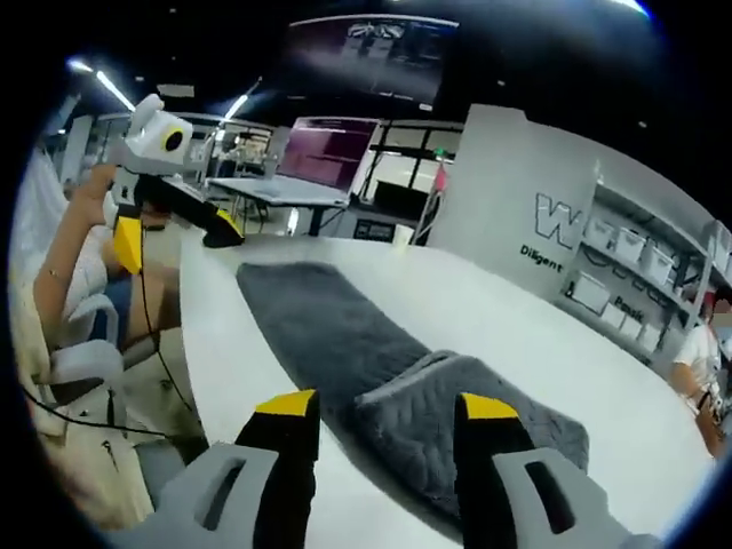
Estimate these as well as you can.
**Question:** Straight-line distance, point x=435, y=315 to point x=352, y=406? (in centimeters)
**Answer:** 28.9cm

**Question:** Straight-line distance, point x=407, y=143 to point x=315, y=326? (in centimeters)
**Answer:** 431.2cm

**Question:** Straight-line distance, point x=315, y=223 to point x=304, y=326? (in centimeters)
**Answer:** 56.2cm

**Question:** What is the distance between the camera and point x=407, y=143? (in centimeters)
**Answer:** 372.0cm

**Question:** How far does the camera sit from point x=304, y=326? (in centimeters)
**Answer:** 26.8cm

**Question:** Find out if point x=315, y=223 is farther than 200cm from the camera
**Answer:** no

